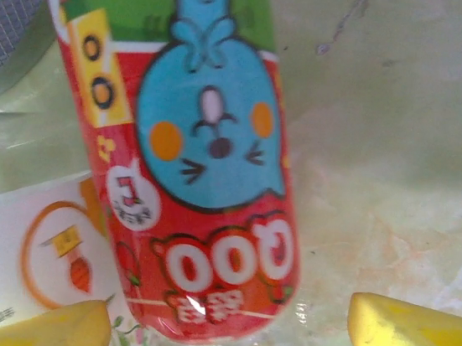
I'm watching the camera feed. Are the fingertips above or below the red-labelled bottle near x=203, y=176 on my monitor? below
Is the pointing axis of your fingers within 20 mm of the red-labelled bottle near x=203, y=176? no
